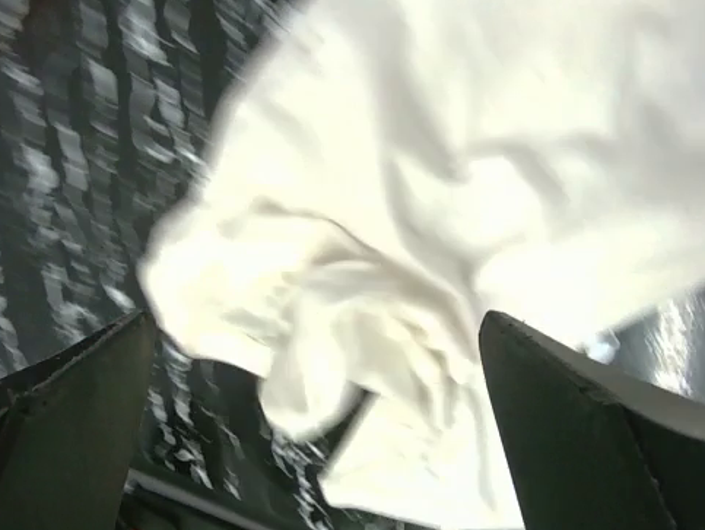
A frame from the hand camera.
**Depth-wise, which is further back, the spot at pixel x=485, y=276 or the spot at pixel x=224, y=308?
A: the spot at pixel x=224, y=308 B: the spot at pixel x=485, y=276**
A

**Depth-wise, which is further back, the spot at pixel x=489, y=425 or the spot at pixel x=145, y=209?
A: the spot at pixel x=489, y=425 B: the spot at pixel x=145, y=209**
B

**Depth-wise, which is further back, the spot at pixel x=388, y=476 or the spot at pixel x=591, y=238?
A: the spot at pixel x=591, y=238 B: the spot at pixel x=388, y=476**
B

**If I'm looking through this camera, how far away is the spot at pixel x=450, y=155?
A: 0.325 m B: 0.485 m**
A

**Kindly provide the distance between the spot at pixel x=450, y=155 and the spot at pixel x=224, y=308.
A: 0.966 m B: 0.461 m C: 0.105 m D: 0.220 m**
D

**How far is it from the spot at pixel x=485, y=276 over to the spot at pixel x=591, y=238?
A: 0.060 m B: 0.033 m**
A

